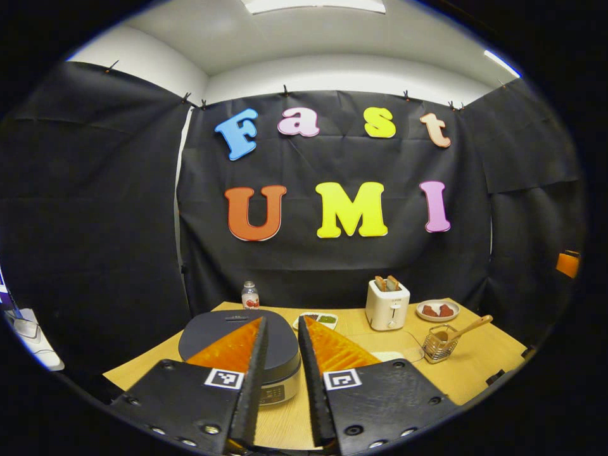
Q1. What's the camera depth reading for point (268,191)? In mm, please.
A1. About 949 mm

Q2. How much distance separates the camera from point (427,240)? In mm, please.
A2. About 853 mm

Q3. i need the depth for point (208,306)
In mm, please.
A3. About 947 mm

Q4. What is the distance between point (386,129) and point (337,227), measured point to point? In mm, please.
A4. About 676 mm

